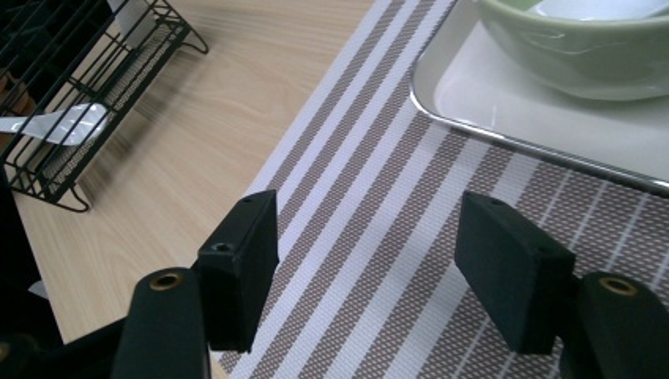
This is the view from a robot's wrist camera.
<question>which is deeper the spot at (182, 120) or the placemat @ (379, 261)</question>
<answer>spot at (182, 120)</answer>
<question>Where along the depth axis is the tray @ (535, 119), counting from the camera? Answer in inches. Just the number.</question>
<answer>6.1</answer>
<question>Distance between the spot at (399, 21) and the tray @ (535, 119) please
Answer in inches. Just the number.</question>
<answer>4.7</answer>
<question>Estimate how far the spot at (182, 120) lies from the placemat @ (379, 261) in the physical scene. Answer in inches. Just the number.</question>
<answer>9.4</answer>
